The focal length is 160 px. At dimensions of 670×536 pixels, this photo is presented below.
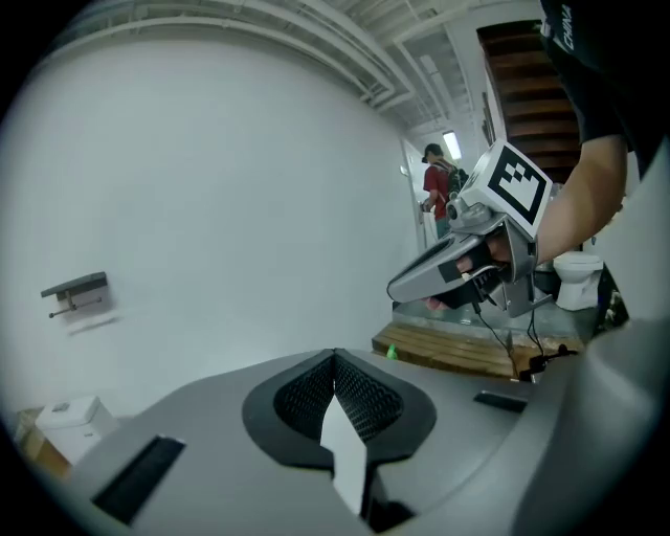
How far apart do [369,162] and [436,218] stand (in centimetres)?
86.3

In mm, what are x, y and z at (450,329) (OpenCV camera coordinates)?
(949, 492, 1075)

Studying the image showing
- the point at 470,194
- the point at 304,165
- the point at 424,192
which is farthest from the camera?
the point at 424,192

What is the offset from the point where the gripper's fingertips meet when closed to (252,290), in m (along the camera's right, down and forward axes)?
(-0.372, 0.043, 0.548)

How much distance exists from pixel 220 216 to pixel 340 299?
2.665 feet

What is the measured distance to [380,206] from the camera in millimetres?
1328

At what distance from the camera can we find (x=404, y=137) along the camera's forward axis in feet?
5.96

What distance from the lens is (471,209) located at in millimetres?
126

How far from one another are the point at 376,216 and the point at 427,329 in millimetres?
1077

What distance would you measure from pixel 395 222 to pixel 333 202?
817 millimetres

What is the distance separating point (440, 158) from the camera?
48.50 inches

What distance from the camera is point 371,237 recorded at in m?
1.23

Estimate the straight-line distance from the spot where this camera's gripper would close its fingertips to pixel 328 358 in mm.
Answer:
18

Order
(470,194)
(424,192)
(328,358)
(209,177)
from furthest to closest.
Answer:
1. (424,192)
2. (209,177)
3. (470,194)
4. (328,358)

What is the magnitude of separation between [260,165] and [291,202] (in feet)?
0.81

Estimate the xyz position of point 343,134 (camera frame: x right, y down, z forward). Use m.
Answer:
(0.076, -1.077, 1.037)

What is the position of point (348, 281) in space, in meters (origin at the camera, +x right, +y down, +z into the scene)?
(0.093, 0.082, 1.062)

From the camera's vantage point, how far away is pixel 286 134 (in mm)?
735

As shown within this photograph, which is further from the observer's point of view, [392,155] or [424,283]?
[392,155]

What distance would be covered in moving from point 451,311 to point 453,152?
125.80 inches

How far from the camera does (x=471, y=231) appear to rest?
0.388 ft

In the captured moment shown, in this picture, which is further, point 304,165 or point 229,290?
point 304,165

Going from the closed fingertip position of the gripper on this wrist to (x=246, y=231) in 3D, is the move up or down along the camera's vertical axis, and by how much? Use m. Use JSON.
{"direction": "up", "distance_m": 0.219}

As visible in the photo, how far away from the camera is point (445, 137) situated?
6.104 ft

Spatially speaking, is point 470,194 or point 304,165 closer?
point 470,194

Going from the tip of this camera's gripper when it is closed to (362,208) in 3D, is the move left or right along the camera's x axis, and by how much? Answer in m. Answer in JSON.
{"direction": "right", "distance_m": 0.211}

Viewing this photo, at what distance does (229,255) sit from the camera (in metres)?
0.59
